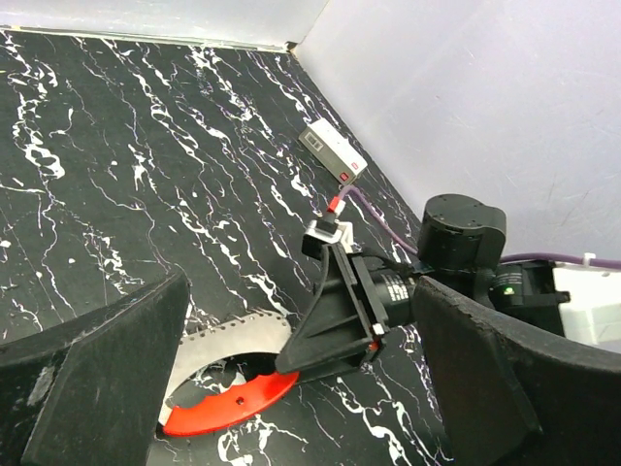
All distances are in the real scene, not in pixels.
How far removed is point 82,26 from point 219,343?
446 millimetres

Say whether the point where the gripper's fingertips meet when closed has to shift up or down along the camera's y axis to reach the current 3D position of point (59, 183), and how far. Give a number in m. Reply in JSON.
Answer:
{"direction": "up", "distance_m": 0.069}

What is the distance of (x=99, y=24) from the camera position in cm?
50.0

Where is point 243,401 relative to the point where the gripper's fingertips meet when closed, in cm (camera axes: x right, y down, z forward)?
(-4.8, 11.6, 16.0)

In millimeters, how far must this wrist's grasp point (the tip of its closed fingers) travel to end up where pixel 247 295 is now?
273

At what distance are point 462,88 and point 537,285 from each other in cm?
43.6

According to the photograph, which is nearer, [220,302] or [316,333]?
[316,333]

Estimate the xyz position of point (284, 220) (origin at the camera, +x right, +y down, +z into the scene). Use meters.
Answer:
(-0.025, -0.020, 0.506)

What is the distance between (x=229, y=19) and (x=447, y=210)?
0.53 m

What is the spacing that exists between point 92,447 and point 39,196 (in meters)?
0.33

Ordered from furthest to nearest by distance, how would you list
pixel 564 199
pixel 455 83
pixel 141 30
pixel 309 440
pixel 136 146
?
pixel 455 83 > pixel 564 199 > pixel 141 30 > pixel 136 146 > pixel 309 440

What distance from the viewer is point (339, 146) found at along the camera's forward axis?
622mm

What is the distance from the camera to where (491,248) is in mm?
333

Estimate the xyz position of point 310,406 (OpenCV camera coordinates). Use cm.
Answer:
(0.8, 17.3, 38.4)

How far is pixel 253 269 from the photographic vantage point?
1.427 feet

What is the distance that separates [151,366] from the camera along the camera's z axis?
115 mm

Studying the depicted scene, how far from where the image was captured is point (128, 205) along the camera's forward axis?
388 mm

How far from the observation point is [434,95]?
2.230ft

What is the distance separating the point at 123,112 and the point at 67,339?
0.44 metres

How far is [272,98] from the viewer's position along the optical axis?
65.0 centimetres

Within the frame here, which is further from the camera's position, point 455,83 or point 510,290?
point 455,83

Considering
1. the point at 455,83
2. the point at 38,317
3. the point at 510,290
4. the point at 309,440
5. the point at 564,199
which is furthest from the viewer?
the point at 455,83

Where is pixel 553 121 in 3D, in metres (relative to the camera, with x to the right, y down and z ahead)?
(0.385, -0.175, 0.579)

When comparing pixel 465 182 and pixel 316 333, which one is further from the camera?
pixel 465 182

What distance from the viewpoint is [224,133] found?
533mm

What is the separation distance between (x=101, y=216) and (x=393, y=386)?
37.7 cm

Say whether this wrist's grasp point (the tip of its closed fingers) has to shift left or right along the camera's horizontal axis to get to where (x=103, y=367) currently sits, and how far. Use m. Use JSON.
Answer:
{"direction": "left", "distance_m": 0.045}
